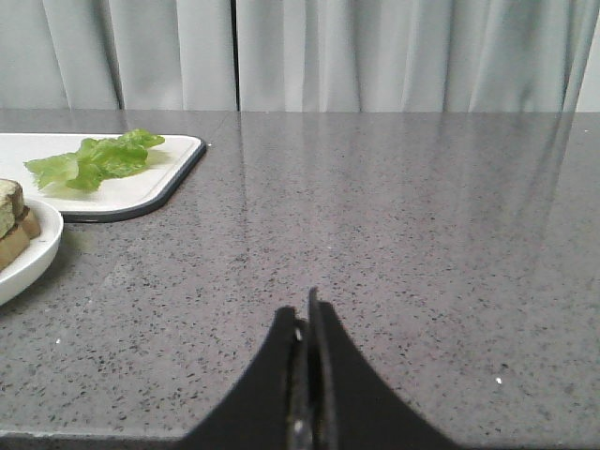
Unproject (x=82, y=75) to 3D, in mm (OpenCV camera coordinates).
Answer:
(-341, -221, 743)

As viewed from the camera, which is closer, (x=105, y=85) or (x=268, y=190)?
(x=268, y=190)

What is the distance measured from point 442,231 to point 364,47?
17.47 inches

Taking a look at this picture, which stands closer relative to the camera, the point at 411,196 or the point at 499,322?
the point at 499,322

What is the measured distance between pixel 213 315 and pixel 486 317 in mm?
157

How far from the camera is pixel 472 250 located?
33.9 cm

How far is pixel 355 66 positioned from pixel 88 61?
42.0 cm

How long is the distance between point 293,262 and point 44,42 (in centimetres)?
63.6

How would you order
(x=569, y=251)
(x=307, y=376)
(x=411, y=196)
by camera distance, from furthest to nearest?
1. (x=411, y=196)
2. (x=569, y=251)
3. (x=307, y=376)

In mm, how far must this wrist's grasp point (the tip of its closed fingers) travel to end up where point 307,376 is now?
21

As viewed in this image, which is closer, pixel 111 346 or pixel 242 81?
pixel 111 346

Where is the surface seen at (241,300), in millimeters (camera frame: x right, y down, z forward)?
(-34, 53, 281)

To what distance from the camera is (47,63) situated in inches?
29.06

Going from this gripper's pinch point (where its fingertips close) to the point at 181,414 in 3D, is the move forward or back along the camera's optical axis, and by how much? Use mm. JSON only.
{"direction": "forward", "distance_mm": 88}

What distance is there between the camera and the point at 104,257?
1.075ft

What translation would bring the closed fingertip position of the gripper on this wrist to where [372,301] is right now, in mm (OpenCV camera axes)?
(43, 21, 164)

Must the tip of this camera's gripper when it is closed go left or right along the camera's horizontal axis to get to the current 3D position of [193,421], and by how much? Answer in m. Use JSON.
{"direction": "left", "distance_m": 0.048}

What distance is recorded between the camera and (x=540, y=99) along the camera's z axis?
0.757m

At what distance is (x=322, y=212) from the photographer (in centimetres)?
39.9

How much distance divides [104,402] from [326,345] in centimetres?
16.3

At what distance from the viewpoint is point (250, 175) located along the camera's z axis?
1.585 ft

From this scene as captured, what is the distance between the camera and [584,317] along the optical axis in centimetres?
26.7

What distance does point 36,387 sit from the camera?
0.218 m

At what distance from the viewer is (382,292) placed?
29.0 centimetres

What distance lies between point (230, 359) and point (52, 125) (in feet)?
1.899

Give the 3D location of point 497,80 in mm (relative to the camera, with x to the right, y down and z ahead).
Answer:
(318, -213, 738)

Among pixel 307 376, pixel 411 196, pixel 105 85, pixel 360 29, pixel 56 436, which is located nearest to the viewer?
pixel 307 376
